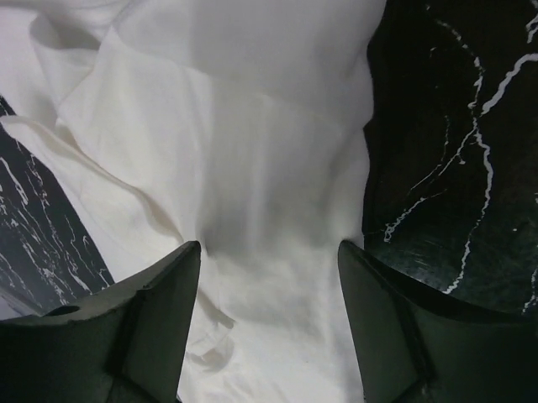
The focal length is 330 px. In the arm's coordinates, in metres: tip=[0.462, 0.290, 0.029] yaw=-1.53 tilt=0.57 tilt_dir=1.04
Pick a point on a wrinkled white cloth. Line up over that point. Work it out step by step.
Wrinkled white cloth: pixel (204, 121)
Going straight down, the gripper lands at: (273, 241)
Error right in the picture ≈ -0.031 m
Error up in the picture ≈ 0.052 m
Picture right, in the arm's axes = (cos(yaw), sin(yaw)) = (cos(-1.53), sin(-1.53)) = (0.041, -0.999)
Picture up, in the arm's axes = (-sin(yaw), cos(yaw)) = (0.999, 0.041)
Move = error right × picture right + error up × picture up = -0.031 × (0.041, -0.999) + 0.052 × (0.999, 0.041) = (0.051, 0.033) m
Goal = tip + move = (0.462, 0.290) + (0.051, 0.033) = (0.513, 0.323) m
Length of the move = √(0.051² + 0.033²) = 0.061 m
Lined up before moving (within 0.02 m)? 0.061 ≥ 0.02, so no
